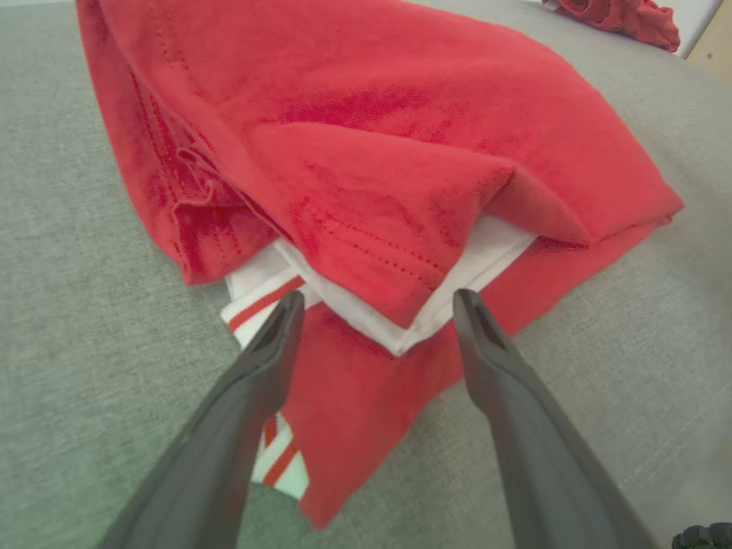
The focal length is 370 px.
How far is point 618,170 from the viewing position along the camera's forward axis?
166 millimetres

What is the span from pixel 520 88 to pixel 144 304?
165 millimetres

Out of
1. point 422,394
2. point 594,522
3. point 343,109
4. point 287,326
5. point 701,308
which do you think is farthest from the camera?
point 701,308

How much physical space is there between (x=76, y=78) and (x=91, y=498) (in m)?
0.192

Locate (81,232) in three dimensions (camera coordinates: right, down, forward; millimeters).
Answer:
(-98, -15, 127)

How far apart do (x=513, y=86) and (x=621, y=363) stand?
122 mm

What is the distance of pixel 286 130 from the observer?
4.91 inches

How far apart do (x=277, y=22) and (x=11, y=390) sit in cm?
14.2

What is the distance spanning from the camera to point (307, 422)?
102mm

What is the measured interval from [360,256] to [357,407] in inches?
1.75

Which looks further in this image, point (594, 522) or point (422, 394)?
point (422, 394)

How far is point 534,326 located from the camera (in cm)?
14.4

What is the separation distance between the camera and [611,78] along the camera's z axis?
11.91 inches

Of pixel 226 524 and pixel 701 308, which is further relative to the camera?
pixel 701 308

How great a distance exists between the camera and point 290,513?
96 millimetres

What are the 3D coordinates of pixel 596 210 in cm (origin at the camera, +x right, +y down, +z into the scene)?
(10.0, -2.8, 15.8)

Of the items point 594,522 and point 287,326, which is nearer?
point 594,522

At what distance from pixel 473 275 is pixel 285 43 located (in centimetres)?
10.7

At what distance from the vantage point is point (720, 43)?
0.855 meters

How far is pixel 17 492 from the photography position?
86mm

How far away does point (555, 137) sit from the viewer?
0.160 meters

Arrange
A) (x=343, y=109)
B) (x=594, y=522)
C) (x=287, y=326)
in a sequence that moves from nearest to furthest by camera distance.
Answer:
(x=594, y=522)
(x=287, y=326)
(x=343, y=109)

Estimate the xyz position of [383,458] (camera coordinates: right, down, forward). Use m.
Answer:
(0.005, 0.054, 0.107)
